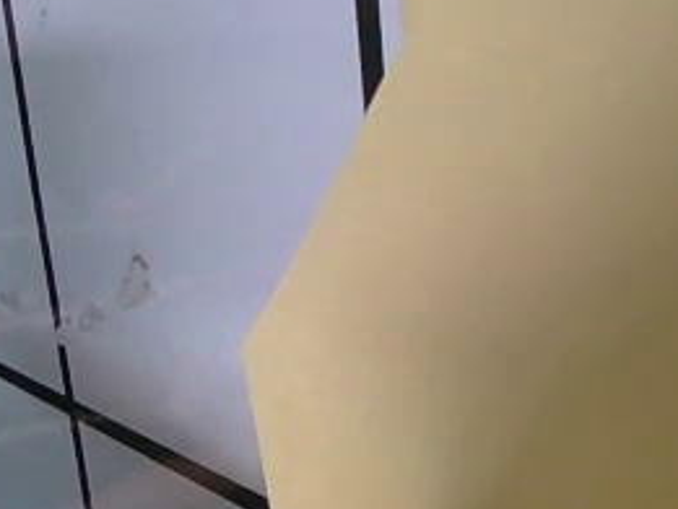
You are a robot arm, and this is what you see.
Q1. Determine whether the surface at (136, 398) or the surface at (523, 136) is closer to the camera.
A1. The surface at (523, 136)

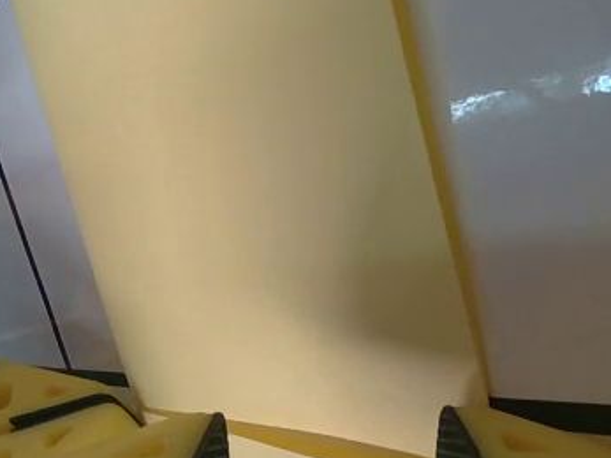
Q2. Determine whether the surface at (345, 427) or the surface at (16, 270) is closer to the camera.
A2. The surface at (345, 427)

